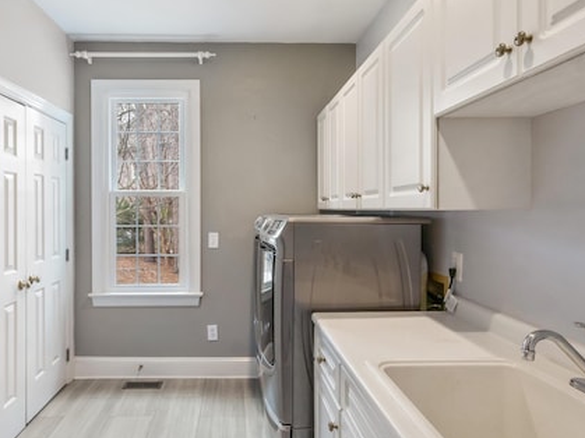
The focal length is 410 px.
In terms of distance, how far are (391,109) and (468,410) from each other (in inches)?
45.4

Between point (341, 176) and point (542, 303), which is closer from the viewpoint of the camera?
point (542, 303)

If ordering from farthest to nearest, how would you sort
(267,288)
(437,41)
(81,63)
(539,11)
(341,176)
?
(81,63) → (341,176) → (267,288) → (437,41) → (539,11)

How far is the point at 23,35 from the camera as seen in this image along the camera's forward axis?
7.56 feet

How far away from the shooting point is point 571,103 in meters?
1.33

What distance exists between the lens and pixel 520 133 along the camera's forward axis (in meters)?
1.51

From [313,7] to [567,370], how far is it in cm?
237

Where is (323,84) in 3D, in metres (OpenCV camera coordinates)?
(0.22, -1.06, 3.30)

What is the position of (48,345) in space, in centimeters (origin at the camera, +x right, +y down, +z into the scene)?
(-167, 86, 265)

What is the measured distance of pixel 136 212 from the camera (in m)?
3.19

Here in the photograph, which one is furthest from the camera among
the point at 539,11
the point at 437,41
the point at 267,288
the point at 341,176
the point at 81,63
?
the point at 81,63

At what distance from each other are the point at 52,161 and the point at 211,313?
63.5 inches

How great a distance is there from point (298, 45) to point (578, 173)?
2417 millimetres

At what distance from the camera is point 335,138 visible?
2.72 metres

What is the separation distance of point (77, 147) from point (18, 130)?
76cm

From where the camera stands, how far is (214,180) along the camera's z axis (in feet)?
10.5

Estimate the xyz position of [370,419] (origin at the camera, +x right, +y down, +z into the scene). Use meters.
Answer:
(0.21, 0.54, 1.16)

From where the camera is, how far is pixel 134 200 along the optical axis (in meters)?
3.18

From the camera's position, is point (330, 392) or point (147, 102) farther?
point (147, 102)

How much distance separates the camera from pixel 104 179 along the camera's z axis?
10.1 ft

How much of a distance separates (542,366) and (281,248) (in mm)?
1041

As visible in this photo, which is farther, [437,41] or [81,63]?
[81,63]

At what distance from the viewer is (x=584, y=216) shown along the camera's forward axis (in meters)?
1.32
